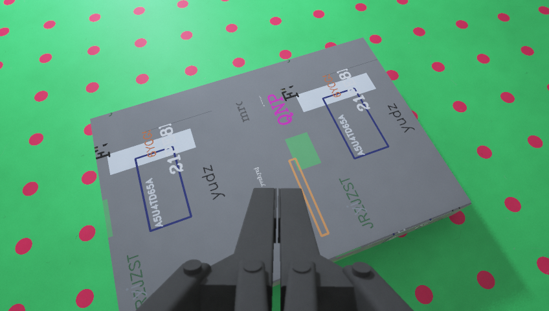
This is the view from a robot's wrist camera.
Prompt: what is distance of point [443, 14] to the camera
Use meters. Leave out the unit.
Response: 0.329

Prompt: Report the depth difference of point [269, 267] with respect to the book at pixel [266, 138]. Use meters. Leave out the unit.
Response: -0.151

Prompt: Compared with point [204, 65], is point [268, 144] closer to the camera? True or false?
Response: true

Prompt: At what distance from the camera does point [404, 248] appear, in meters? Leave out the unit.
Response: 0.232

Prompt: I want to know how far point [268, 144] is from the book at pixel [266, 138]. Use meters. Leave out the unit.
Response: 0.005

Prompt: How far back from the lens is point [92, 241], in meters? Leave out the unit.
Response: 0.236

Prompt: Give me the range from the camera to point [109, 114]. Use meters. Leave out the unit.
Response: 0.249

